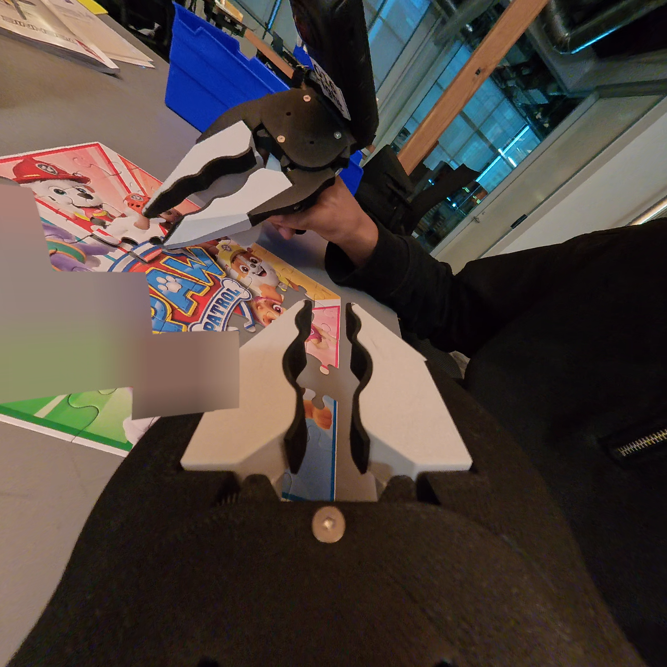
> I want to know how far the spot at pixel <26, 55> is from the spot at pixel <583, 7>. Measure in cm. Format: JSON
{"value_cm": 443.5}
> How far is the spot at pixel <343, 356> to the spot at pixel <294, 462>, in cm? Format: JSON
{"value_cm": 18.9}
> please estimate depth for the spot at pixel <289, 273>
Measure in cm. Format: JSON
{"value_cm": 30.1}
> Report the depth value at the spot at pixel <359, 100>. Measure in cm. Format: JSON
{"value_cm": 19.2}
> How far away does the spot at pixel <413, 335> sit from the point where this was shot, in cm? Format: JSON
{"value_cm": 43.8}
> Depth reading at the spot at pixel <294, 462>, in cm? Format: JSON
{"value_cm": 7.7}
